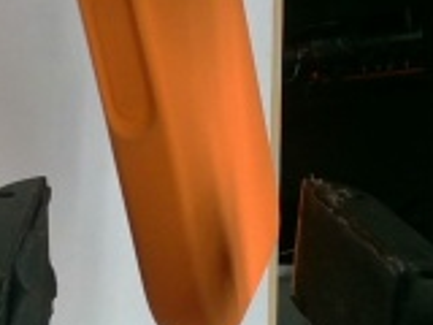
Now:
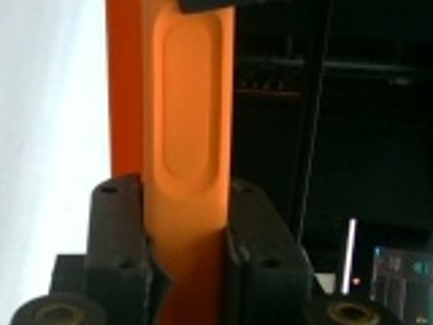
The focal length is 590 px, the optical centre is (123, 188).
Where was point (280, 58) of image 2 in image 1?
[398, 34]
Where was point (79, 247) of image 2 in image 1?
hidden
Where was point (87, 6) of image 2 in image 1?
hidden
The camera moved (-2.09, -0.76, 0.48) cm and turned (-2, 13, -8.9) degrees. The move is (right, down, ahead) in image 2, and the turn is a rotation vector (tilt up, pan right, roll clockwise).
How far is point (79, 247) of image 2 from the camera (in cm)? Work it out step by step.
Match in image 1: hidden, so can't triangulate
Depth ≈ 31.5 cm
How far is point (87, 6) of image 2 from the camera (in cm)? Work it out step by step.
Match in image 1: hidden, so can't triangulate
Depth ≈ 28.6 cm
